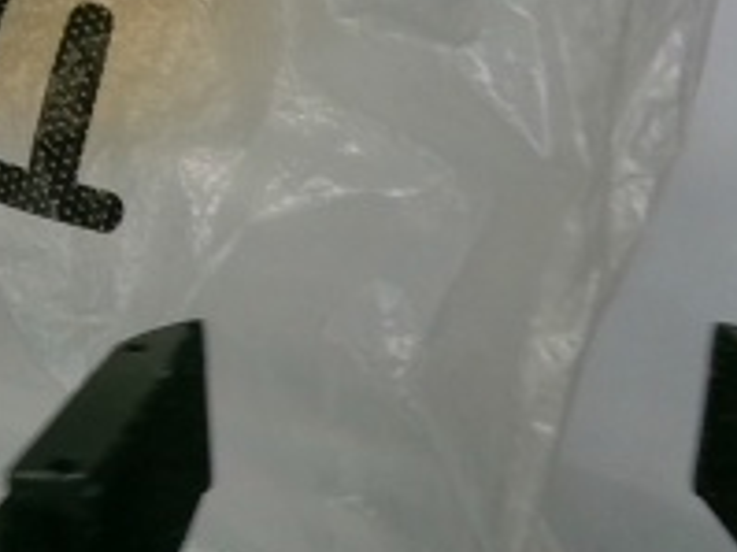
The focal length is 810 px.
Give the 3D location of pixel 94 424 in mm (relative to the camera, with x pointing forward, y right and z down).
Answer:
(70, -24, 13)

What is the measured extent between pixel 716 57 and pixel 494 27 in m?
0.052

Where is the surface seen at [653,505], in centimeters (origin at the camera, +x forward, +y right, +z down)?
(13.0, 4.7, 3.8)

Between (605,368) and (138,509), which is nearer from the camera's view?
(138,509)

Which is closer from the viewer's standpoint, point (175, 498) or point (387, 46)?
point (175, 498)

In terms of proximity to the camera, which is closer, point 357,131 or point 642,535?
point 642,535

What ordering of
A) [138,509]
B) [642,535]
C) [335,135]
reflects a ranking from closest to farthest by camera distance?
1. [138,509]
2. [642,535]
3. [335,135]

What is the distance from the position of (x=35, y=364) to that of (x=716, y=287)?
0.124 metres

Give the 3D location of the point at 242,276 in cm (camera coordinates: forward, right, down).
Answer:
(14.3, -2.2, 0.0)

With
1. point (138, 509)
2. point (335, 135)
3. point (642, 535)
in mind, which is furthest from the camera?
point (335, 135)

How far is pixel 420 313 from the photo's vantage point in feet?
0.440

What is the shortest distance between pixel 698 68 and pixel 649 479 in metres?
0.093

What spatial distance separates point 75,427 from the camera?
7.0cm

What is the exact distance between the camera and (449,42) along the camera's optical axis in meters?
0.169

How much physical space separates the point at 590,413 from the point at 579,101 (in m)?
0.065

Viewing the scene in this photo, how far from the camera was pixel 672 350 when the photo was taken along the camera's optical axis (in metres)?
0.144

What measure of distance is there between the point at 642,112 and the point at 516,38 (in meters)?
0.030

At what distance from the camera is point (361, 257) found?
0.143 metres

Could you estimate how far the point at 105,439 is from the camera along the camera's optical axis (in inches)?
2.66

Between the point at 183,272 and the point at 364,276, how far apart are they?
0.033 metres

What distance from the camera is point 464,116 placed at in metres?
0.163

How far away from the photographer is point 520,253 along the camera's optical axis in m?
0.144

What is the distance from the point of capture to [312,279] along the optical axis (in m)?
0.141
